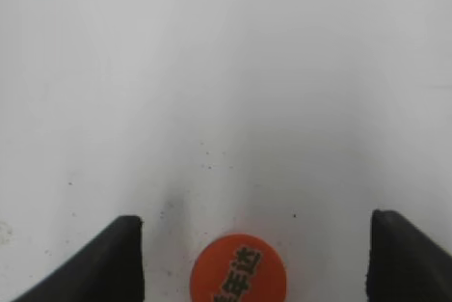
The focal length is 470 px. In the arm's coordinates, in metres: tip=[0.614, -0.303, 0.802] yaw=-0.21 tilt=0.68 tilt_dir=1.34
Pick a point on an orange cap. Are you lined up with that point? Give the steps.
Orange cap: pixel (239, 283)
Spot straight below the gripper: (255, 256)
Offset right in the image ≈ -0.005 m
Offset up in the image ≈ -0.007 m
Image right, in the arm's axes = (cos(yaw), sin(yaw)) = (cos(-0.21), sin(-0.21)) = (0.978, -0.208)
Image up, in the arm's axes = (-sin(yaw), cos(yaw)) = (0.208, 0.978)
Move = offset right · image right + offset up · image up = -0.005 · (0.978, -0.208) + (-0.007) · (0.208, 0.978) = (-0.006, -0.006) m
Target = tip + move = (0.614, -0.303) + (-0.006, -0.006) = (0.608, -0.309) m
Distance to move = √((-0.006)² + (-0.006)²) = 0.008 m
Lined up (within 0.02 m)? 0.008 < 0.02, so yes
